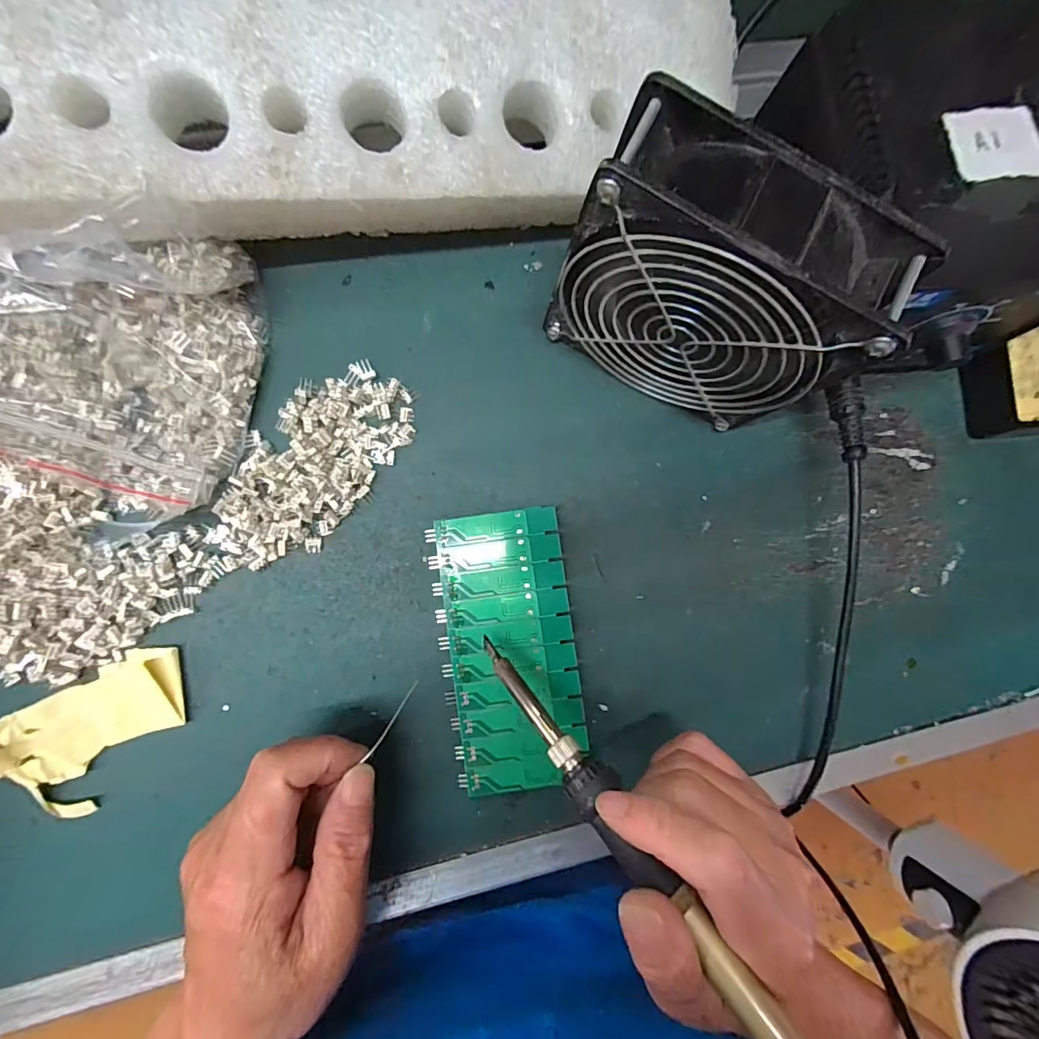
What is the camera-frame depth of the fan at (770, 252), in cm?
21.5
